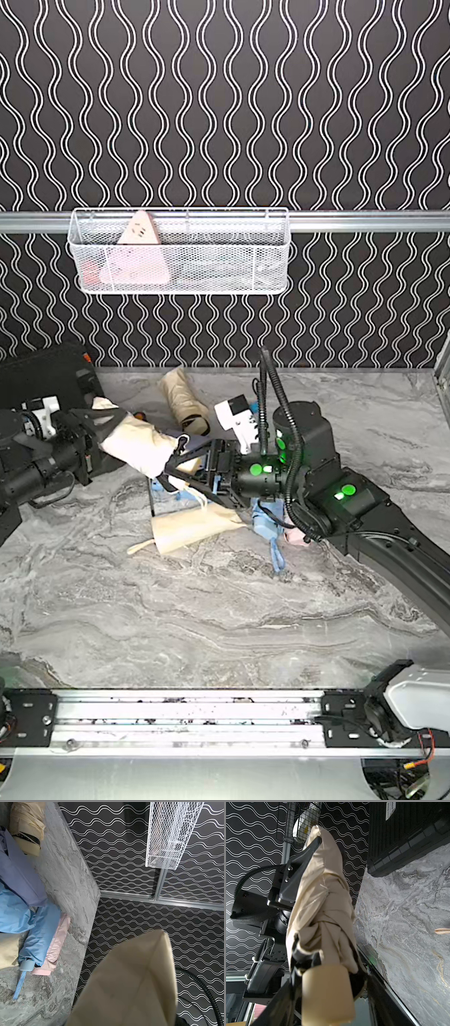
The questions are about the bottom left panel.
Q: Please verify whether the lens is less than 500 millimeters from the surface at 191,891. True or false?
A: False
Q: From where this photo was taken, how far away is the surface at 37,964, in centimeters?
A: 36.7
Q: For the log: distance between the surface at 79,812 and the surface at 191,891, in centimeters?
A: 68.1
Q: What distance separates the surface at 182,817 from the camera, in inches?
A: 13.5
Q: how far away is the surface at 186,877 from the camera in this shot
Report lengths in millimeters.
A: 620
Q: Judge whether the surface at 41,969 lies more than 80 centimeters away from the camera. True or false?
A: False
